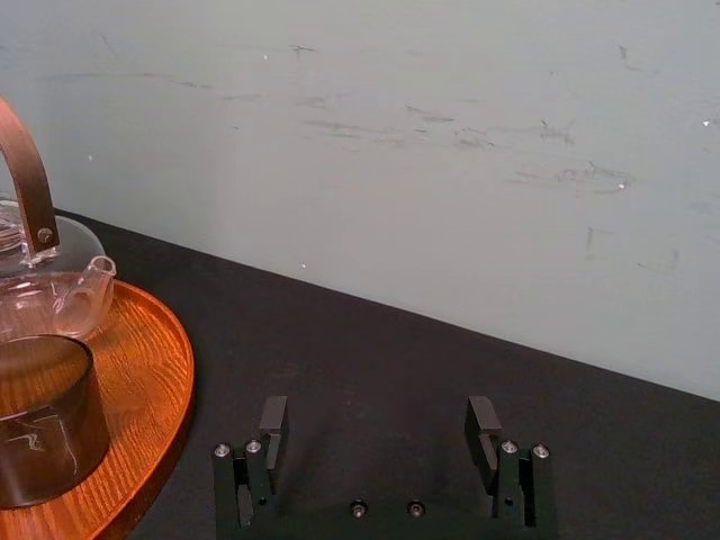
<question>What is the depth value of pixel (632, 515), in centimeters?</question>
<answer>Estimated at 25.4 centimeters.</answer>
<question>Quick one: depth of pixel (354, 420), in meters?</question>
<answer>The camera is 0.300 meters from pixel (354, 420).</answer>
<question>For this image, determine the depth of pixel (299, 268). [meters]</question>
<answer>Around 0.463 meters.</answer>
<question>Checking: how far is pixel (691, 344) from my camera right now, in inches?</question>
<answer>Roughly 13.9 inches.</answer>
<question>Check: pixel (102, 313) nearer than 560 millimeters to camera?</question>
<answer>Yes.</answer>
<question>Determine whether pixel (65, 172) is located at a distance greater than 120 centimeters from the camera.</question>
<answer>No.</answer>
